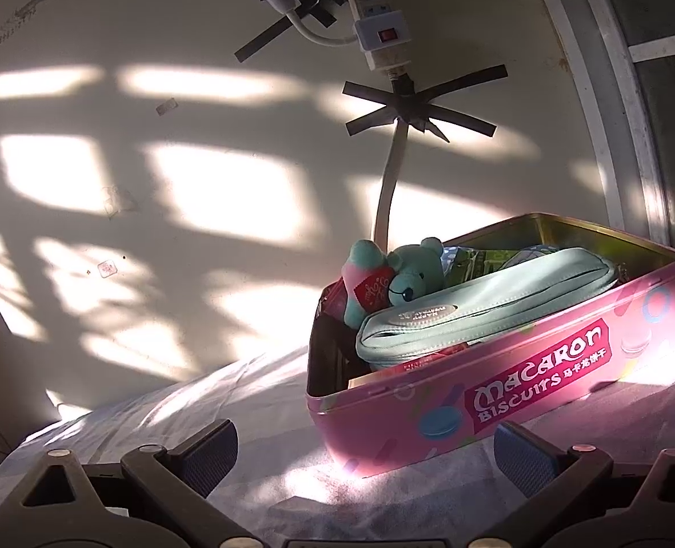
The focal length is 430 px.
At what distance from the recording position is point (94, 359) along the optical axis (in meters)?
0.638

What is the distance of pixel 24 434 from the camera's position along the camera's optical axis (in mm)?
695

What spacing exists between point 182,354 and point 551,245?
1.833 feet

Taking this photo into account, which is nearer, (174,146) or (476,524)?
(476,524)

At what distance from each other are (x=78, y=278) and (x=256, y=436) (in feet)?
1.432

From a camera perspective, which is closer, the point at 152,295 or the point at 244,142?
the point at 244,142

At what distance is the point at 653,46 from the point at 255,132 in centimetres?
52.2

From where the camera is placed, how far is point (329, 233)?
0.571 meters

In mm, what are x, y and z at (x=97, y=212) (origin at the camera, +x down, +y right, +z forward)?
(-102, -365, 570)

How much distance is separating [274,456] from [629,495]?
31.3cm

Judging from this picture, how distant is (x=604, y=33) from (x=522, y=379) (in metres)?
0.496

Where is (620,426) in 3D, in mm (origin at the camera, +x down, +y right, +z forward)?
(90, 174, 206)

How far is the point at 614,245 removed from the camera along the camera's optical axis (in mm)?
346

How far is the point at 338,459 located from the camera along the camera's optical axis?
26.7 cm

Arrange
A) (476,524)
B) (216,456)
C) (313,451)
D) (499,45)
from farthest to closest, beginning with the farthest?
1. (499,45)
2. (313,451)
3. (476,524)
4. (216,456)

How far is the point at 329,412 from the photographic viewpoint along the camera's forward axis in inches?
10.06

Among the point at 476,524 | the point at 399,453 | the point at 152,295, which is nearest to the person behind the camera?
the point at 476,524

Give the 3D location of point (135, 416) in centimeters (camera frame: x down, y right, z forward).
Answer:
(20.1, -30.3, 55.3)

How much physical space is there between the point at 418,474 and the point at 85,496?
0.233m

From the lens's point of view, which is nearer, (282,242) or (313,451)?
(313,451)

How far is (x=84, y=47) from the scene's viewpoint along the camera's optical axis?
19.66 inches

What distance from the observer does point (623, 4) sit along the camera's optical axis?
0.363 m

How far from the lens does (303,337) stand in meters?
0.606
